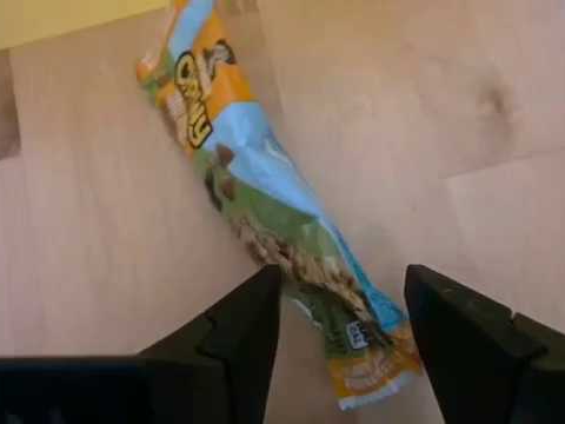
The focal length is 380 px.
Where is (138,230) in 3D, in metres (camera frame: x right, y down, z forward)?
(-0.048, 0.006, 0.132)

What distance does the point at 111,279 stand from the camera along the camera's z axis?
13.1 cm

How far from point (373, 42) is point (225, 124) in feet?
0.21

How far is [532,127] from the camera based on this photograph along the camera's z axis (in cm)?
12.2

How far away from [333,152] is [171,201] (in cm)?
5.8

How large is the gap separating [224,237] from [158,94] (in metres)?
0.05

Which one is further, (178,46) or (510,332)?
(178,46)

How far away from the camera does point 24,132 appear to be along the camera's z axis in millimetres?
143

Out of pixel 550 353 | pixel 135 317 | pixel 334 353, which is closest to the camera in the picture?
pixel 550 353

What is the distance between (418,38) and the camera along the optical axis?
13.1 cm

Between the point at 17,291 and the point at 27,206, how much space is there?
0.03 meters

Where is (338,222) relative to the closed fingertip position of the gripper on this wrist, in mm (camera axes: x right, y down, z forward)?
(1, -16, 17)

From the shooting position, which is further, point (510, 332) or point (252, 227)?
point (252, 227)

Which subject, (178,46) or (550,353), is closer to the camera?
(550,353)

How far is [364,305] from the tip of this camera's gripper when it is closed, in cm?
1.0

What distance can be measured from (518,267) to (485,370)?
2.55 inches

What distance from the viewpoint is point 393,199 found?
12.4 centimetres

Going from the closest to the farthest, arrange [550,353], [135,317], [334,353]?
1. [550,353]
2. [334,353]
3. [135,317]

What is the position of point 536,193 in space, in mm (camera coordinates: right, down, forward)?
(83, -6, 119)

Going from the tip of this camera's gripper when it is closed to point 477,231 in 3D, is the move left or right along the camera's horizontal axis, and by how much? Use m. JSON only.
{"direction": "right", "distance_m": 0.045}

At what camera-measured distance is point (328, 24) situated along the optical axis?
136 mm

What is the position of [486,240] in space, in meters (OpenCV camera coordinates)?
(0.066, 0.009, 0.118)

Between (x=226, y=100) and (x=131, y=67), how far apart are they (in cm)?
5.3

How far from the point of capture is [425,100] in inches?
5.02

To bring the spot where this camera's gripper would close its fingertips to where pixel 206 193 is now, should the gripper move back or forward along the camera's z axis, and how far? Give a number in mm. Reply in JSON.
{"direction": "forward", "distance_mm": 23}

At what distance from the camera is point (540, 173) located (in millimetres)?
119

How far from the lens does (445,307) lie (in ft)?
0.26
